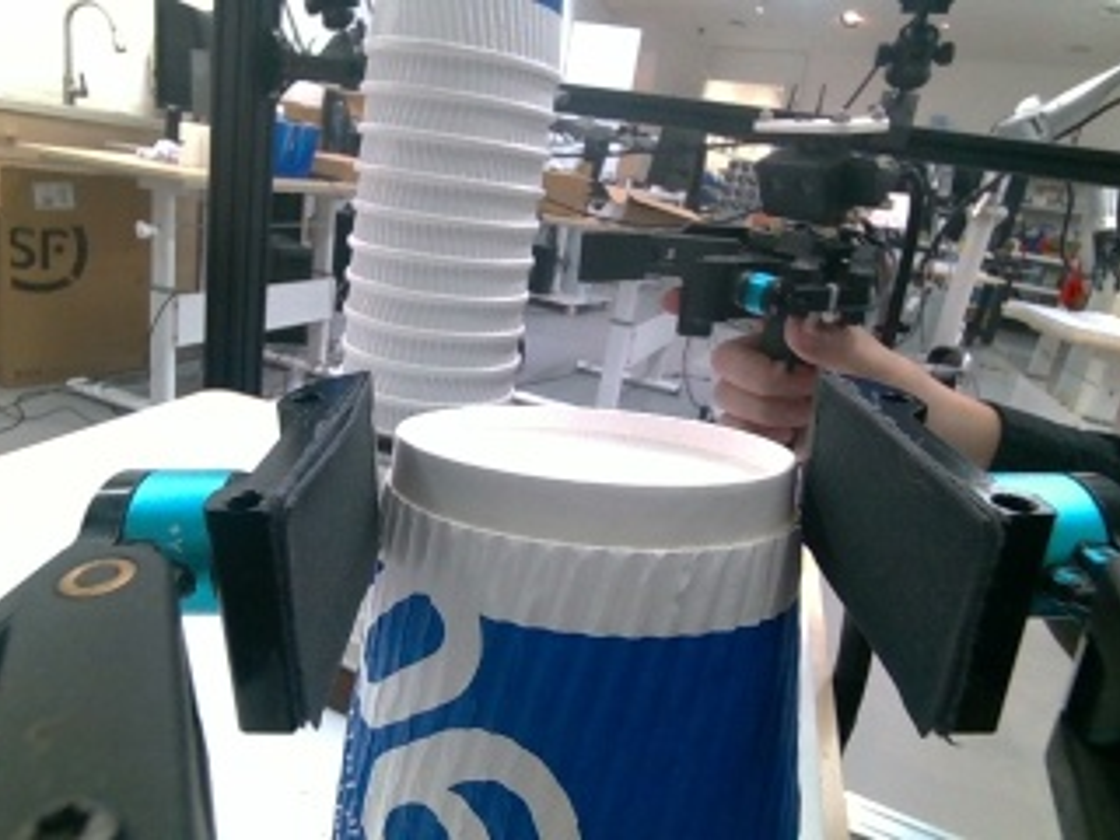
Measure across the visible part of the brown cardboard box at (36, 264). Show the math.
Real size: about 63.9 cm
Edges: (36, 173), (36, 383)
Size in pixels = 383 - 173 = 210 px
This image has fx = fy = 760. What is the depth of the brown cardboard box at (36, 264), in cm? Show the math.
Depth = focal length * real size / size in pixels = 760 * 63.9 / 210 = 231.3 cm
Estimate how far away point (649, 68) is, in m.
5.30
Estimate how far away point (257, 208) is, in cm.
134.4
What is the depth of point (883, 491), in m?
0.08
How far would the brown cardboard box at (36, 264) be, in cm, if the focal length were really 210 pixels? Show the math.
Depth = focal length * real size / size in pixels = 210 * 63.9 / 210 = 63.9 cm
